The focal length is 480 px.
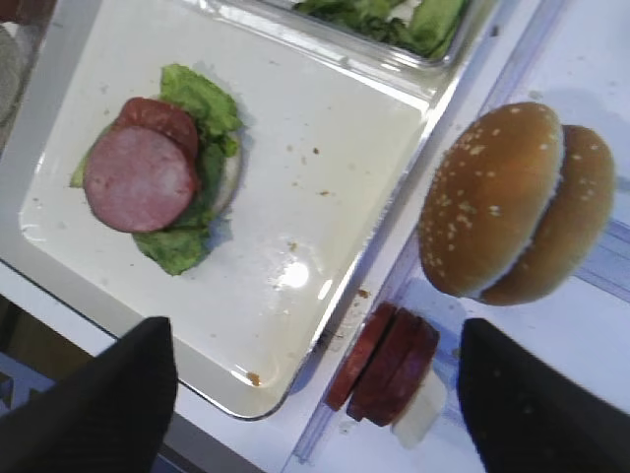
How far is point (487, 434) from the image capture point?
10.2 cm

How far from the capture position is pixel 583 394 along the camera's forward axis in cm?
8.4

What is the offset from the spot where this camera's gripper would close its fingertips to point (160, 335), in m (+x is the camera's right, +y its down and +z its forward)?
(-0.035, -0.007, -0.011)

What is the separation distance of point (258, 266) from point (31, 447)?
0.247 m

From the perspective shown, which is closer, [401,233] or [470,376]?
[470,376]

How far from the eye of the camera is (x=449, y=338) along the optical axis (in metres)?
0.287

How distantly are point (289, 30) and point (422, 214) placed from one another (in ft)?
0.491

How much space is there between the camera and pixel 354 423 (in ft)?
1.002

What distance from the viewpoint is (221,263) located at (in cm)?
32.0

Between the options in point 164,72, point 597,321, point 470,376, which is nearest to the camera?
point 470,376

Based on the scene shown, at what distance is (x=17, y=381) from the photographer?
1.700 ft

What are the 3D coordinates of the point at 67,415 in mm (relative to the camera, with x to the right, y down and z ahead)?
(-39, 30, 76)

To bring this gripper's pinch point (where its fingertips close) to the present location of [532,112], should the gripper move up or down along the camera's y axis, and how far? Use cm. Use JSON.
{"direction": "up", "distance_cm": 7.5}

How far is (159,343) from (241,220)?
0.209 m

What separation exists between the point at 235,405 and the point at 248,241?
0.102 meters

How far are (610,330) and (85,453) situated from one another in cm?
27.2

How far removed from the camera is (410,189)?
287mm

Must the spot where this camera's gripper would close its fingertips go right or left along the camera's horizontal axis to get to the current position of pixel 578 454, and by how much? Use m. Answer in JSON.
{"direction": "right", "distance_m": 0.037}

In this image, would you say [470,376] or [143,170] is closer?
[470,376]

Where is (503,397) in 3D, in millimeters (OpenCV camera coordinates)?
(36, 34, 94)

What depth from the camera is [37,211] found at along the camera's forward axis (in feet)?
1.172

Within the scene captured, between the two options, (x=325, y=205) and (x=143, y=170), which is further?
(x=325, y=205)

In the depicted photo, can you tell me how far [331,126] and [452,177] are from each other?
112 mm

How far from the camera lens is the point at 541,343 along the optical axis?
10.77 inches

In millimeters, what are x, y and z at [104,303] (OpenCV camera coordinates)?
(-148, 57, 337)

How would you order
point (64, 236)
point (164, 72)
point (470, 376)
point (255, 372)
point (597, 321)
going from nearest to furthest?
point (470, 376)
point (597, 321)
point (164, 72)
point (255, 372)
point (64, 236)

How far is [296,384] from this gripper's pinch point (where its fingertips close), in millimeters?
208
